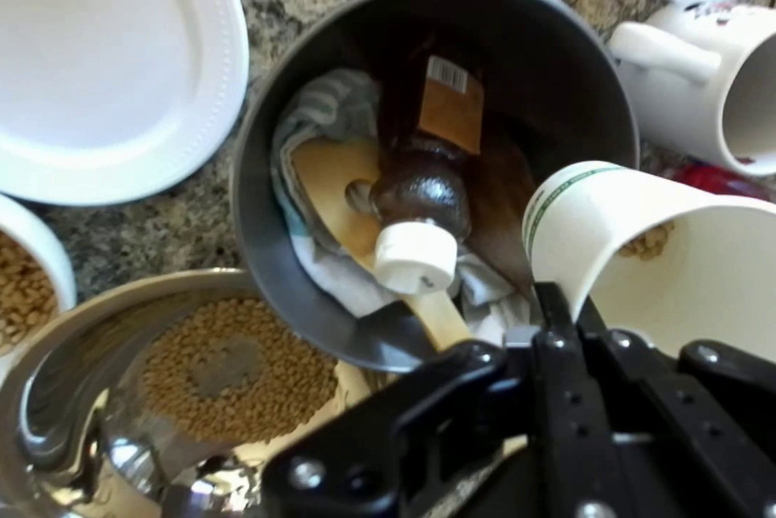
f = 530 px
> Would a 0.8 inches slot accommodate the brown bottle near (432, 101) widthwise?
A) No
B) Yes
A
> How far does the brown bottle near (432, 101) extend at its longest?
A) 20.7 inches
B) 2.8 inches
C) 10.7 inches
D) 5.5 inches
D
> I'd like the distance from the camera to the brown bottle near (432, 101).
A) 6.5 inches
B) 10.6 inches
B
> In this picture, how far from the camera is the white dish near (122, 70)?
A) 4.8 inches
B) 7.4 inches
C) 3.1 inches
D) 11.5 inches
D
